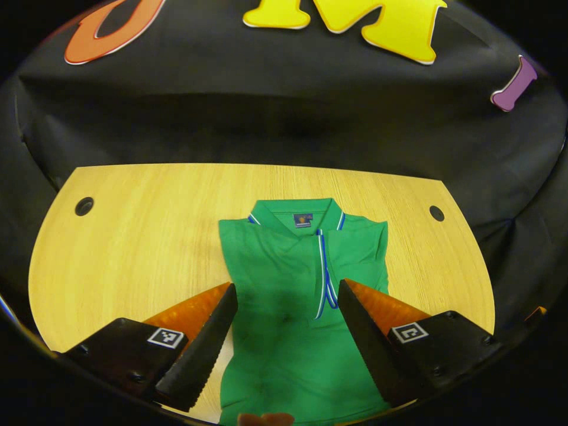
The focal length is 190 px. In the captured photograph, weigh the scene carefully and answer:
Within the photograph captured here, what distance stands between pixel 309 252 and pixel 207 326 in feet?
0.642

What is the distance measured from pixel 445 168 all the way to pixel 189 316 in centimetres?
59.1

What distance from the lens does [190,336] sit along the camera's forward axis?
0.065m

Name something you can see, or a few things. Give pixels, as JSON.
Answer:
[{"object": "tabletop", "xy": [150, 236]}, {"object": "shirt", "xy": [292, 296]}]

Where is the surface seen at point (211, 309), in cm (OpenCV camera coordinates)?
(-4.5, 6.7, 9.6)

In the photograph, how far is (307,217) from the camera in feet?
0.995

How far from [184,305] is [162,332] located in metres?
0.036

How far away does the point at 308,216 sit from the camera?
30.4 cm

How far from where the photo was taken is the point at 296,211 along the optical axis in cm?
30.7

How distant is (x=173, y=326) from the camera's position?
2.71 inches

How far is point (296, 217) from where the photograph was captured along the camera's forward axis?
0.301 metres

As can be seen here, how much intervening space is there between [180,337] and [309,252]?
0.706ft

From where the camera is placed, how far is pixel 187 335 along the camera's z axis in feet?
0.214

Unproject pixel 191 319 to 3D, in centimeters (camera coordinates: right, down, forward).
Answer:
(-5.2, 6.7, 8.0)

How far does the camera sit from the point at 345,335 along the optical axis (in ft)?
0.664
